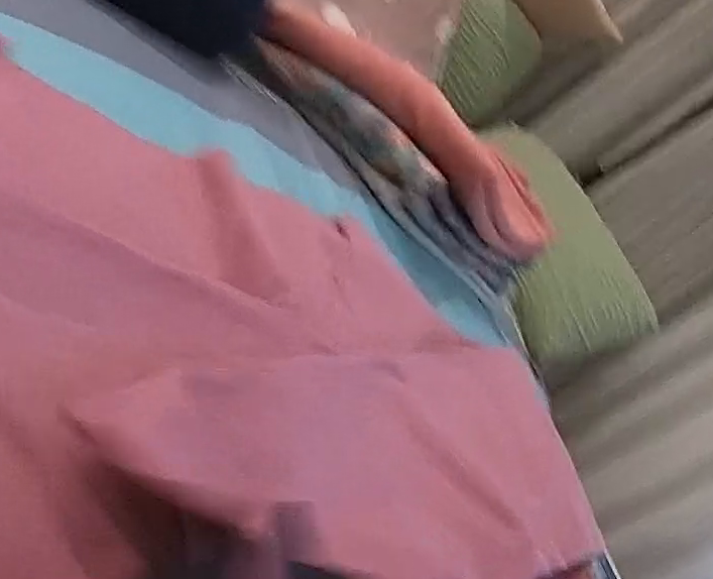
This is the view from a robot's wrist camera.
Can you estimate how far the spot at [95, 334] is from the spot at [126, 21]? (Unit: centimeters) No need to be exact.
Answer: 20 cm.
Can you estimate how far the spot at [285, 186] is from the spot at [638, 53]? (Unit: centimeters) No need to be exact.
Answer: 145 cm.
Can you estimate how far the spot at [191, 273] is from the spot at [208, 503]? (Unit: centimeters) No need to be exact.
Answer: 8 cm.
What's the distance from my viewpoint to the spot at [638, 53]? (Unit: centimeters) No need to be exact.
Answer: 138 cm.
